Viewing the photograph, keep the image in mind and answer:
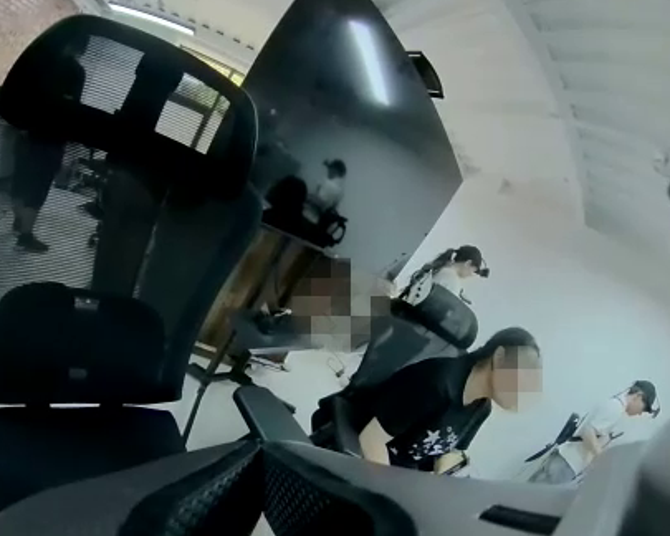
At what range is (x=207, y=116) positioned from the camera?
1.024ft

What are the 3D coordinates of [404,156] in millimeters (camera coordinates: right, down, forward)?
(284, -439, 993)

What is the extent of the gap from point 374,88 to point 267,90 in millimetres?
366

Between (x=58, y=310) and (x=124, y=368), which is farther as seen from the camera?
(x=124, y=368)

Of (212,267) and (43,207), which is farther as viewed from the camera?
(212,267)

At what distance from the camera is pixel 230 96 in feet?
1.061

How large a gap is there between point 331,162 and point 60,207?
72.3cm

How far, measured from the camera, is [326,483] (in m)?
0.060

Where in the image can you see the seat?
(68, 450)

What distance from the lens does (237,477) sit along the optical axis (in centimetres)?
6.5

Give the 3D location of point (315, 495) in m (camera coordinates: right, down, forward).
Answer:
(-0.002, 0.069, 0.059)

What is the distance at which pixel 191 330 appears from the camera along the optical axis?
0.429 meters

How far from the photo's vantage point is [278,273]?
1.206 m

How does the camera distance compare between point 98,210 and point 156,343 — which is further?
point 156,343

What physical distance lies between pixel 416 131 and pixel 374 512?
3.704ft

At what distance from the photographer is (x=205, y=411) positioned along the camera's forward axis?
3.685 ft

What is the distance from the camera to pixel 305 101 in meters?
0.630

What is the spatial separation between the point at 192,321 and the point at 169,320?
49 mm
